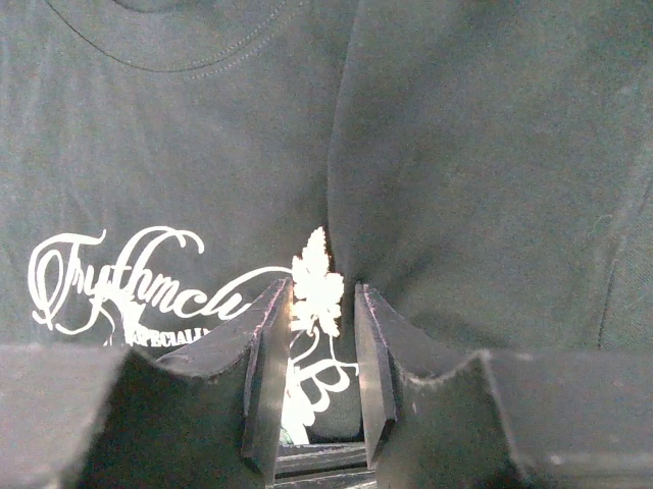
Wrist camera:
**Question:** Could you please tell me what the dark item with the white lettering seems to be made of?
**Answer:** It seems to be made of soft woven or knitted fabric, such as cotton.

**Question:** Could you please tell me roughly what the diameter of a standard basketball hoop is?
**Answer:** About 46 cm (18 inches)

**Question:** closest to cam between the spot at 432,413 and the spot at 316,280?
**Answer:** the spot at 432,413

**Question:** How far are the spot at 316,280 and the spot at 425,145 from each other, in millimetres?
**Answer:** ~68 mm

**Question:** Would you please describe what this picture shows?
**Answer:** The picture shows dark gripper jaws in front of dark fabric, including what looks like a T-shirt with ornate white lettering and a white floral or leafy design.

